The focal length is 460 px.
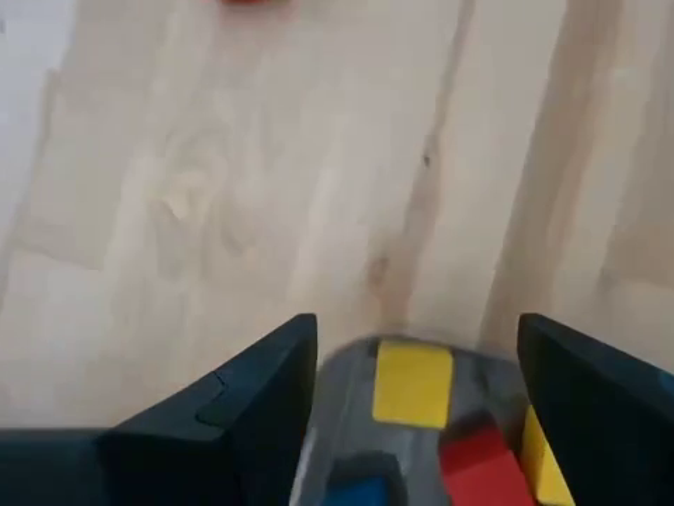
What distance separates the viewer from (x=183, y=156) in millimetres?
230

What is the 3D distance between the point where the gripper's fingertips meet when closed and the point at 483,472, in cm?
10.2

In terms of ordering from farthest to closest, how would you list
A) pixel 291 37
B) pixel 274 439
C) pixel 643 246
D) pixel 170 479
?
pixel 291 37, pixel 643 246, pixel 274 439, pixel 170 479

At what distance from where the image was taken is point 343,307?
0.22m

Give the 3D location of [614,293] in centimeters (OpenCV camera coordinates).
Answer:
(12.9, 1.9, 20.1)

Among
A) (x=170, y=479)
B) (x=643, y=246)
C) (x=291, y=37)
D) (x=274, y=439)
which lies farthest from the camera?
(x=291, y=37)

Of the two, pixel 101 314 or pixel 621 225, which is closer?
pixel 621 225

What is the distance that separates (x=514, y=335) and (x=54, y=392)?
23.0 centimetres

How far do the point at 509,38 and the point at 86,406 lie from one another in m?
0.27

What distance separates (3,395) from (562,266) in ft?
0.93

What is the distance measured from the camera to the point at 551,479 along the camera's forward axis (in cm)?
17.5

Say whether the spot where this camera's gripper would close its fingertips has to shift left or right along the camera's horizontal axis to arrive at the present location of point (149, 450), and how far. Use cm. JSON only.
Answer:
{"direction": "left", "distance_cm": 3.6}

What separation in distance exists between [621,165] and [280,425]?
0.20m

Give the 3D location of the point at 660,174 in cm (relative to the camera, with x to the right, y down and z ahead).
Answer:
(15.0, -3.6, 19.9)

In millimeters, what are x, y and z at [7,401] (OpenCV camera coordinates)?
(-166, 75, 241)

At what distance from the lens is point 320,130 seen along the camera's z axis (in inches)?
8.70

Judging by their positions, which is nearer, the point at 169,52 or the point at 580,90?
the point at 580,90

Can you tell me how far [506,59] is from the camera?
0.21 metres

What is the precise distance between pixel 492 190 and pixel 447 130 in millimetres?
36

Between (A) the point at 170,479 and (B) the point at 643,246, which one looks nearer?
(A) the point at 170,479

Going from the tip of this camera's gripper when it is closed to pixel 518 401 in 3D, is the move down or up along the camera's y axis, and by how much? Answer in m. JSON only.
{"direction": "down", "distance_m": 0.049}

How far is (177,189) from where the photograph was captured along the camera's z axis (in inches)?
9.07

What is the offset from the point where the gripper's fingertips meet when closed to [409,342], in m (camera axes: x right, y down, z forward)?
(0.016, 0.022, 0.105)

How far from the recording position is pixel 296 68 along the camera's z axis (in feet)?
0.73

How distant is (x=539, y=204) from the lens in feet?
0.68

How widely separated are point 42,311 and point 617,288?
11.04 inches

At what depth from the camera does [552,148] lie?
206 millimetres
